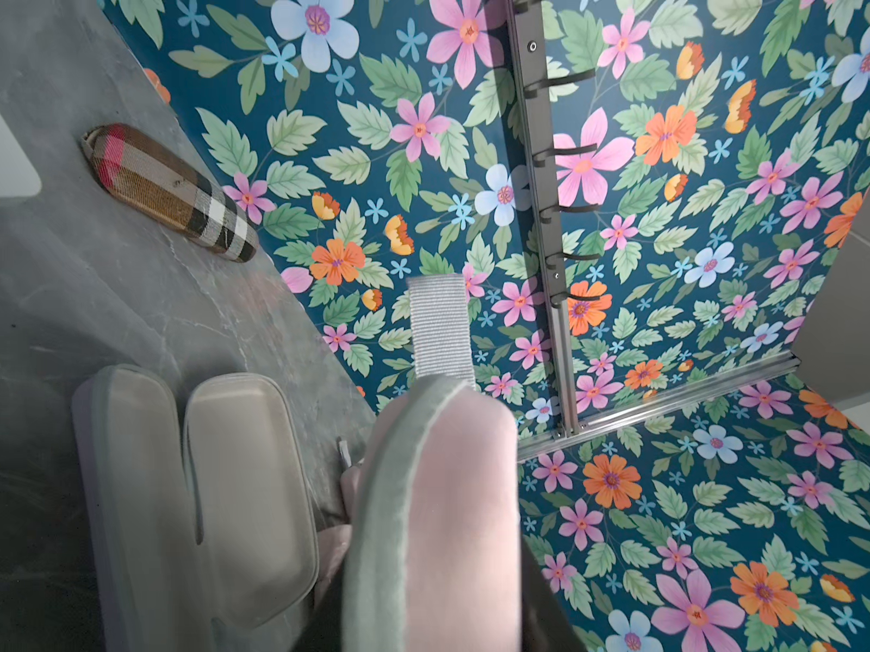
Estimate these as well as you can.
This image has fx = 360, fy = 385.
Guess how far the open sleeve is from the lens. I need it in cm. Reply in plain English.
Roughly 27.1 cm.

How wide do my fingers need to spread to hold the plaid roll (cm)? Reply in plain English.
I'd put it at 5.2 cm.

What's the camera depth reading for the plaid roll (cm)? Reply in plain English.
I'd estimate 29.2 cm.

